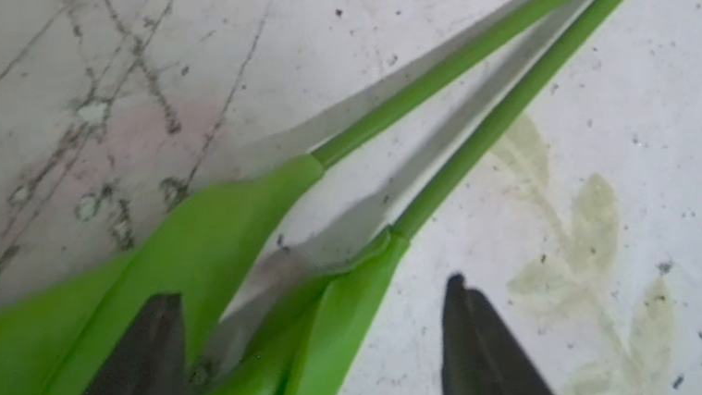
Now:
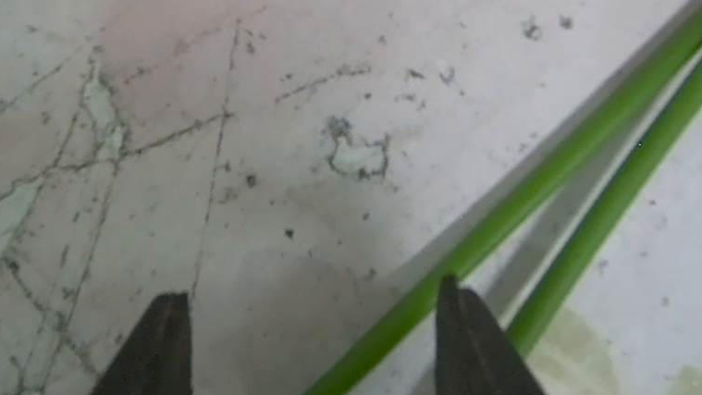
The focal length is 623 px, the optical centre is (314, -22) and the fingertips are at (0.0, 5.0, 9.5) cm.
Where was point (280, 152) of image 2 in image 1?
out of view
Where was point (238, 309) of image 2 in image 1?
[288, 65]
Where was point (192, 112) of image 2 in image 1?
out of view
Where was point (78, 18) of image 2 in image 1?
out of view
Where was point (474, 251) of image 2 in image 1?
[470, 56]
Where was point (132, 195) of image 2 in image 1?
out of view
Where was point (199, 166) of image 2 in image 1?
out of view
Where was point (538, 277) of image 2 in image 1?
[510, 87]
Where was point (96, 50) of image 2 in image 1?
out of view
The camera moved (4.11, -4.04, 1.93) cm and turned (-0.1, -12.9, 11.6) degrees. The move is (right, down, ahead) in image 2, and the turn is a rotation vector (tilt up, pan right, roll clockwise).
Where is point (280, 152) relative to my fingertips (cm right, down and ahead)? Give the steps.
In image 1: out of view, so can't triangulate
Depth ≈ 11.2 cm
Right of the camera ≈ -0.6 cm
Down from the camera ≈ 2.9 cm
Offset = (right, down, depth) - fingertips = (-0.6, 2.9, 11.2) - (0.0, 5.0, 9.5) = (-0.6, -2.1, 1.7) cm
Between the fingers? no
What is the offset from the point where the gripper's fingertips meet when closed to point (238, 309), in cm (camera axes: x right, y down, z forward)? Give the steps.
In image 1: (288, 65)
Lens distortion: small
Corrected for the turn = (288, 65) rotated by (0.1, 12.9, -11.6) degrees = (447, 55)
Disparity in y = 55 - 309 = -254 px
Pixels from centre = 55 - (-22) = 77 px
Depth = (focal length × move down - pixels from centre × move ahead) / disparity = (623 × (-4.04) - 77 × 1.93) / (-254) = (-2516.92 - 148.61) / (-254) = -2665.53 / (-254) = 10.5 cm
Right of the camera ≈ -1.3 cm
Down from the camera ≈ 5.2 cm
Offset = (right, down, depth) - fingertips = (-1.3, 5.2, 10.5) - (0.0, 5.0, 9.5) = (-1.3, 0.2, 1.0) cm
Between the fingers? maybe
